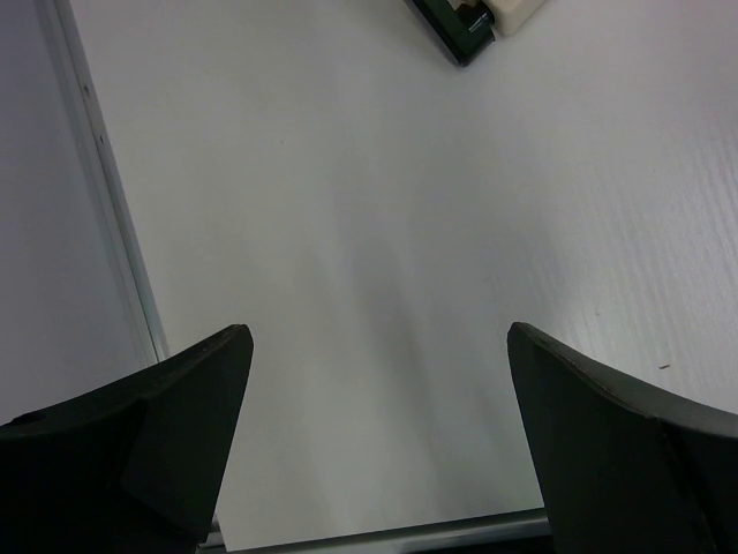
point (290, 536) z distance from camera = 310 millimeters
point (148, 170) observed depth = 332 millimeters
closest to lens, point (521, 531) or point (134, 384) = point (134, 384)
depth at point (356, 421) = 291 millimeters
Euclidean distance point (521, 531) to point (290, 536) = 156 millimeters
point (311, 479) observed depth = 303 millimeters
